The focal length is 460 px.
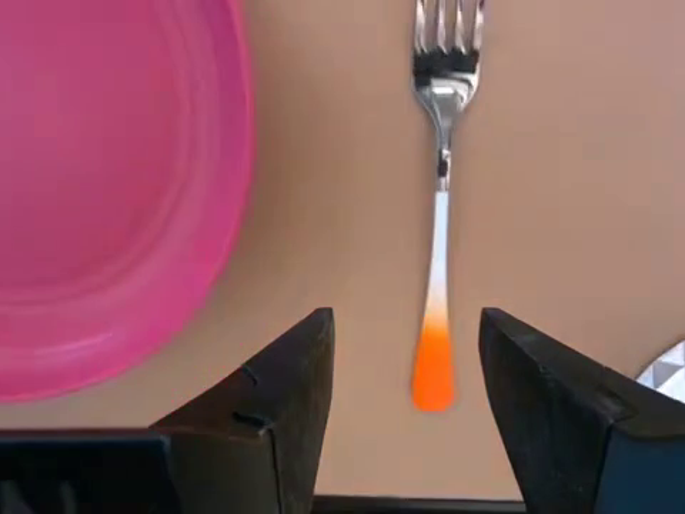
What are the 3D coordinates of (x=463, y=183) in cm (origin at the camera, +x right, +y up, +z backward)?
(5.0, 3.0, -18.8)

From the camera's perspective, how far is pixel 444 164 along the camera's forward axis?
0.18 metres

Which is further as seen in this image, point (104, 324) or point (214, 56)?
point (104, 324)

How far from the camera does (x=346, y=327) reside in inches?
8.72

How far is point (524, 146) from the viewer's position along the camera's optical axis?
17.9 centimetres

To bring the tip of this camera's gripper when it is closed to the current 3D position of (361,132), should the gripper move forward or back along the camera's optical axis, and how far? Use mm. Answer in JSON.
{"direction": "forward", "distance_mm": 77}

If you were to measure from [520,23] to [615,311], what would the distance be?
5.19 inches

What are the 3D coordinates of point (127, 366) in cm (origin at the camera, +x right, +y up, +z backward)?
(-9.1, -4.7, -20.3)

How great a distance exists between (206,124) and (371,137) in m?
0.07

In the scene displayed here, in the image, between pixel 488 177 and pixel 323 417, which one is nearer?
pixel 323 417

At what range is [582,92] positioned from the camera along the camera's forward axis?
6.66 inches

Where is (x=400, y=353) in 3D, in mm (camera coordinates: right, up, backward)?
(28, -47, -224)

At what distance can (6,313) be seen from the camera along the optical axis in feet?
0.74

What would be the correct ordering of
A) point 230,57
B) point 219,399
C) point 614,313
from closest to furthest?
point 219,399 → point 230,57 → point 614,313

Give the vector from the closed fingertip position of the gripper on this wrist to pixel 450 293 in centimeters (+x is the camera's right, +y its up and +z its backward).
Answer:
(3.1, 0.2, -10.0)

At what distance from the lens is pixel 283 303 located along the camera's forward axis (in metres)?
0.22

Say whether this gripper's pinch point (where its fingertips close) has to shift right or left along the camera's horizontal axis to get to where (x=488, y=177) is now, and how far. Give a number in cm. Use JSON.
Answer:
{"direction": "right", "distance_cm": 4.2}

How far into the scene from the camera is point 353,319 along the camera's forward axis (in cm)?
21.9

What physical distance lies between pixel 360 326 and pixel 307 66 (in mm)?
116

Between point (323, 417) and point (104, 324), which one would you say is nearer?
point (323, 417)

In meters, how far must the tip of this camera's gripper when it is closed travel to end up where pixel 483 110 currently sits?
0.11

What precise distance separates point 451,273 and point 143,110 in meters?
0.14

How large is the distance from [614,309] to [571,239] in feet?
0.14

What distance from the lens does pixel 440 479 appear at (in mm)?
253

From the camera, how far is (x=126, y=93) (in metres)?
0.19

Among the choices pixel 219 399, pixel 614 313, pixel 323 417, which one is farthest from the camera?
pixel 614 313
